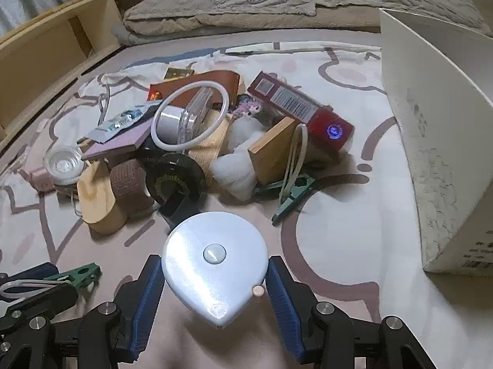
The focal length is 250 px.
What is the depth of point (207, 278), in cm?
10.3
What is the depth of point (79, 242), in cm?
21.5
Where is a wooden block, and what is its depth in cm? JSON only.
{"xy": [270, 152], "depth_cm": 16.7}
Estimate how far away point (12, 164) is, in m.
0.367
